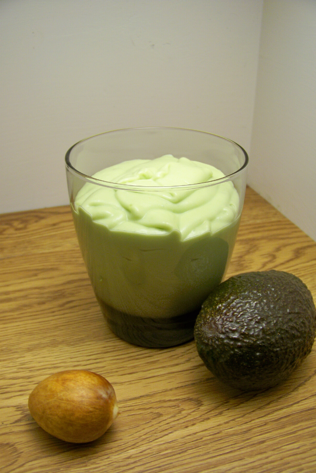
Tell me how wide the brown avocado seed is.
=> 3.3 centimetres
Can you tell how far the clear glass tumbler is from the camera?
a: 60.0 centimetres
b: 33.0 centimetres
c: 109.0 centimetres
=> b
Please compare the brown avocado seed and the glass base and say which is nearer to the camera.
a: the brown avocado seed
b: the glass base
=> a
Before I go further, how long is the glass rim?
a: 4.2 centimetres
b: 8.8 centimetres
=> b
